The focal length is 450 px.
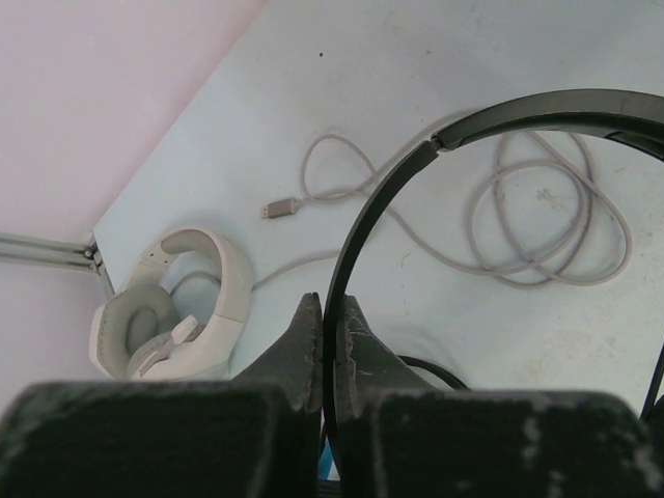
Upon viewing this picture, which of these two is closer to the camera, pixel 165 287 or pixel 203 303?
pixel 203 303

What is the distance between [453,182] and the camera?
0.409m

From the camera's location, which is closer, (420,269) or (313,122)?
(420,269)

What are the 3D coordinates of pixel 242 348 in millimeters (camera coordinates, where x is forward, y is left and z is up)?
(512, 102, -113)

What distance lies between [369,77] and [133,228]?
406mm

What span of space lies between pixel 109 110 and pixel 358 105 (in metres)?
0.339

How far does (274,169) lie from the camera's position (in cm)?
52.7

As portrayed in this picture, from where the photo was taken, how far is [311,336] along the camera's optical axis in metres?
0.103

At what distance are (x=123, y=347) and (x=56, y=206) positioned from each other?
286 millimetres

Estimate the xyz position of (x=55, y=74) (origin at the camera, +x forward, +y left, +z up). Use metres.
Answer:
(0.519, 0.321, 0.203)

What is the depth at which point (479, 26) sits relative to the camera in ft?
1.373

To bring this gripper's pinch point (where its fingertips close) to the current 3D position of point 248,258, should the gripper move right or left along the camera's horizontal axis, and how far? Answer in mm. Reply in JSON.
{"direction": "left", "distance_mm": 98}

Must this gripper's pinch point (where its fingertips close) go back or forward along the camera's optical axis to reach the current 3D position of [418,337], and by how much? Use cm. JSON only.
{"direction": "forward", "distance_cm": 25.5}

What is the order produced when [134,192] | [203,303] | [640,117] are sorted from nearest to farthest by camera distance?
[640,117]
[203,303]
[134,192]

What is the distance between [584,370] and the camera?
332mm

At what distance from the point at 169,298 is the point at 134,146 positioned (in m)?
0.241

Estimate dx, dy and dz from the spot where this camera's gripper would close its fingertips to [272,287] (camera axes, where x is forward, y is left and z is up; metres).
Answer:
(0.353, 0.067, -0.026)

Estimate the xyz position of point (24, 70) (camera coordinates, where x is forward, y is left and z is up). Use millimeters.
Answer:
(500, 344, 200)

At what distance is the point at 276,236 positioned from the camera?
20.08 inches

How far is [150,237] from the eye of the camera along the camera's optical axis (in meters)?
0.630

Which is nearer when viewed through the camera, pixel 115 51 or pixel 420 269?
pixel 420 269

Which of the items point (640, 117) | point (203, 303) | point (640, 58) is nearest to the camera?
point (640, 117)

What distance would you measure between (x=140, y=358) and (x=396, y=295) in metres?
0.268

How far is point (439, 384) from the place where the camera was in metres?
0.385

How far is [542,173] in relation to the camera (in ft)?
1.211

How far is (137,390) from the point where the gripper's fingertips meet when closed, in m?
0.116
